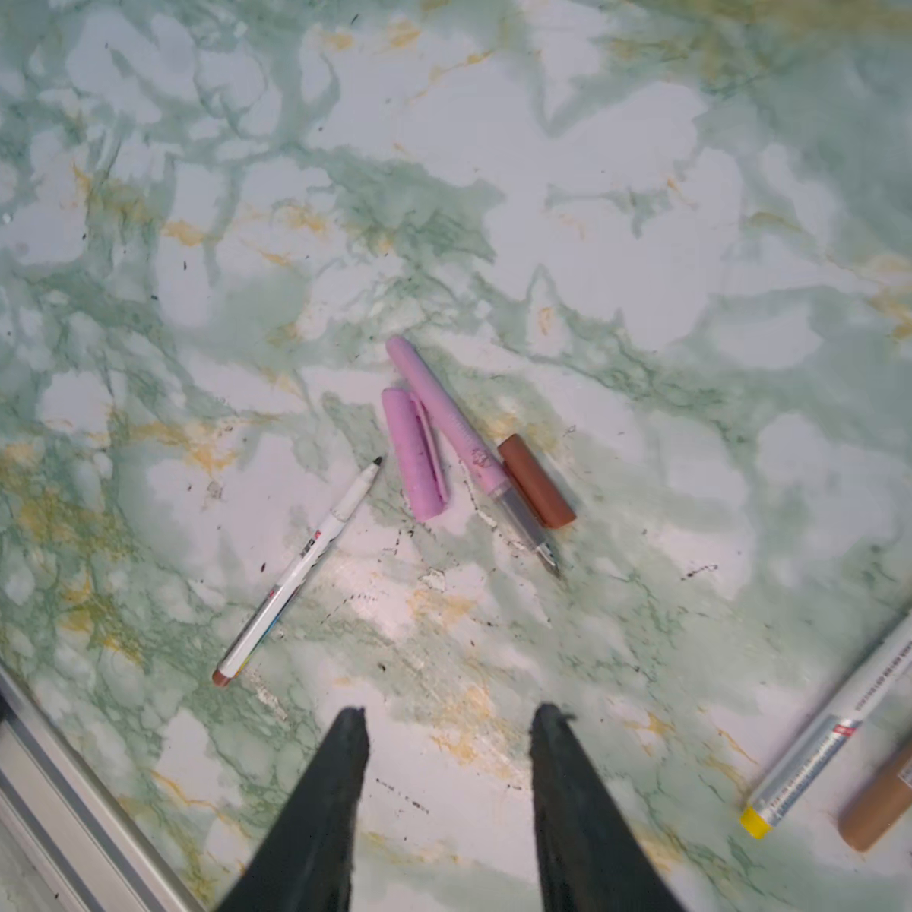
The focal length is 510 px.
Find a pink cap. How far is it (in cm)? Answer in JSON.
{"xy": [412, 453], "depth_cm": 22.5}
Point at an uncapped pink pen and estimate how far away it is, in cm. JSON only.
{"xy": [444, 419], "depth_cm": 22.4}
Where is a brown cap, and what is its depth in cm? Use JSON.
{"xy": [537, 482], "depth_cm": 21.4}
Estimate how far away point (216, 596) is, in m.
0.258
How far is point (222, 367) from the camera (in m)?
0.260
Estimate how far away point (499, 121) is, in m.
0.230
